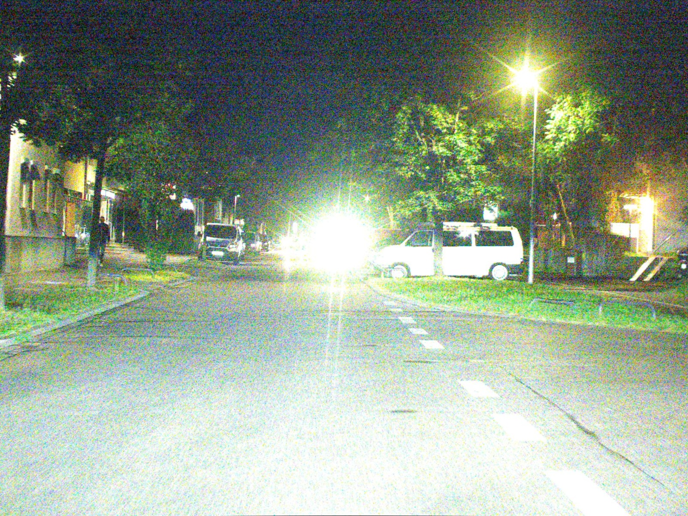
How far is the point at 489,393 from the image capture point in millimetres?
14284

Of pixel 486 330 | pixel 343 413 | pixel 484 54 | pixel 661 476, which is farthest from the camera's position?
pixel 484 54

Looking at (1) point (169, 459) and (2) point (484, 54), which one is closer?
(1) point (169, 459)

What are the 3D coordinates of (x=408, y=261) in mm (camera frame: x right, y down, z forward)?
(2132, 122, 48807)

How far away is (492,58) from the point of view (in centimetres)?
4396

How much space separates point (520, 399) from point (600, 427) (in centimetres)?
206

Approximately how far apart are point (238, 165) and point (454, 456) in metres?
55.6

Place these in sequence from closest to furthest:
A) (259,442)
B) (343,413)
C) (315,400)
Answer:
(259,442) < (343,413) < (315,400)

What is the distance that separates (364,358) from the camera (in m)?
18.1

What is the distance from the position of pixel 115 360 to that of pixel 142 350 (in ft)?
5.15

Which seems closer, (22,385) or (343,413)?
(343,413)

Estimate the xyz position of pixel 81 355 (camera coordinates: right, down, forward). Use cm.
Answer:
(-323, 119, 1810)

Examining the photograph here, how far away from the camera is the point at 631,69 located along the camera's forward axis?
38276 millimetres

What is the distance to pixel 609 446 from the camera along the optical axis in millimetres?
10720

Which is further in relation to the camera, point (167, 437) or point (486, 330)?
point (486, 330)

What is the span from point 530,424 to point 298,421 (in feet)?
6.14

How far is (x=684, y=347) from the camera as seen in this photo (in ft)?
67.1

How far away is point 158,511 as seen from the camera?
26.4 ft

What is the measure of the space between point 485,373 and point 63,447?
23.3ft

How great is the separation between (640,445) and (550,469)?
1323 millimetres

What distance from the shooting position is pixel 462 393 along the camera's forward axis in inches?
562

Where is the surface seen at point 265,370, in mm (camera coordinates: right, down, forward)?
(-881, 1249, 16513)

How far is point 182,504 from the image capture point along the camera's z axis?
27.1 ft
